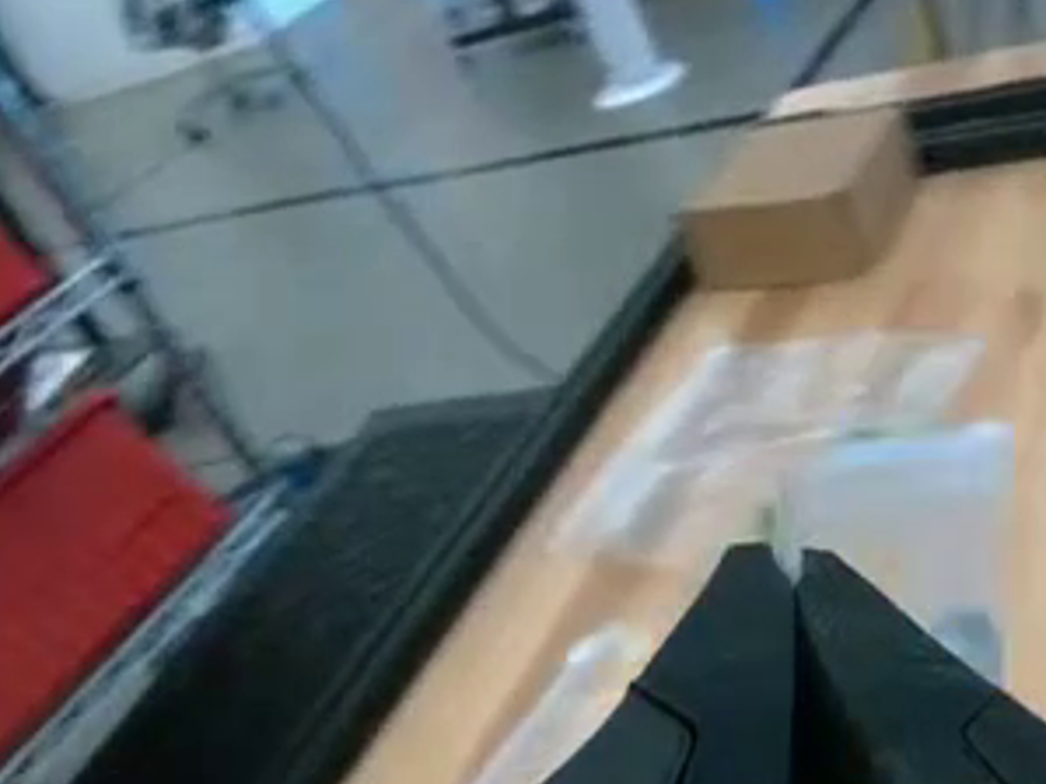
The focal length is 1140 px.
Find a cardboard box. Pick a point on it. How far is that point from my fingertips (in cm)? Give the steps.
Where the fingertips would meet: at (792, 604), depth ≈ 11.0 cm
Cardboard box: at (792, 222), depth ≈ 61.4 cm
Forward = object depth − fingertip depth = 61.4 − 11.0 = 50.4 cm
Right of the fingertips ≈ 4.7 cm
Down from the fingertips ≈ -11.8 cm
Straight-line distance = √(forward² + right² + down²) = √(50.4² + 4.7² + (-11.8)²) = 52.0 cm
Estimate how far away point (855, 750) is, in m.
0.072
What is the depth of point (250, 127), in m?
5.134
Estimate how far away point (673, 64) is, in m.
3.680
